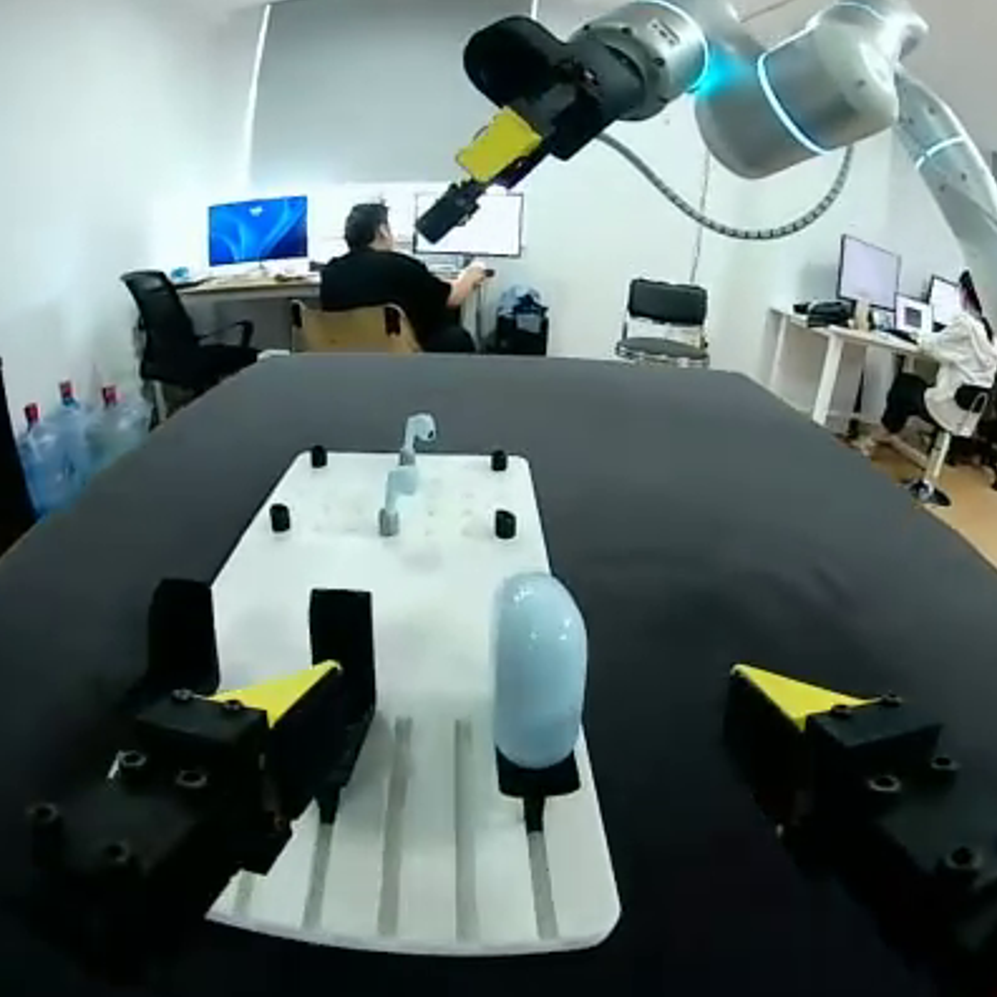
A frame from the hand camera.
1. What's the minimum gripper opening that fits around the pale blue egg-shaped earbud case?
Around 0.022 m.
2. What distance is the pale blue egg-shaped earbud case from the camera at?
Around 0.123 m.
